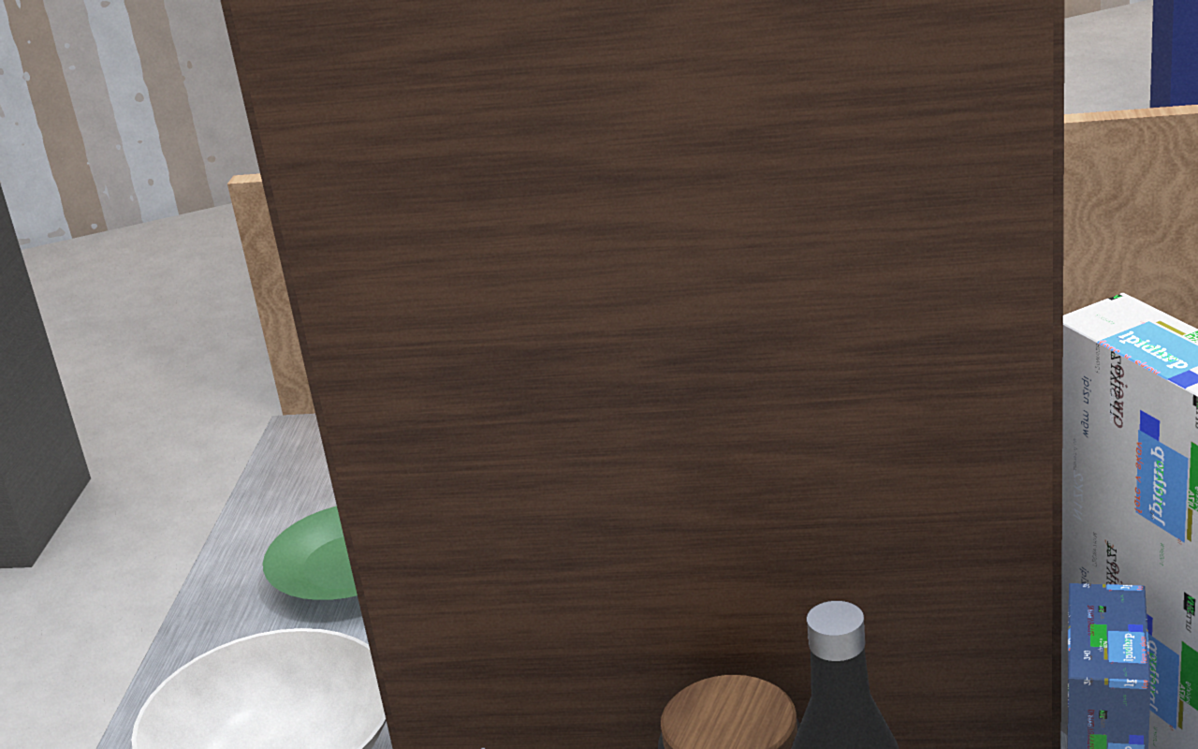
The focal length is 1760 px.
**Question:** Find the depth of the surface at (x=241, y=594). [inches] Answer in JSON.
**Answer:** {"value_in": 56.5}

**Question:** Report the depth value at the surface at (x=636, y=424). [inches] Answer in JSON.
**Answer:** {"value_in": 40.6}

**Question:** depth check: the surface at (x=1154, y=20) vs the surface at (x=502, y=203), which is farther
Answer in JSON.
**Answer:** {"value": "surface at (x=1154, y=20)"}

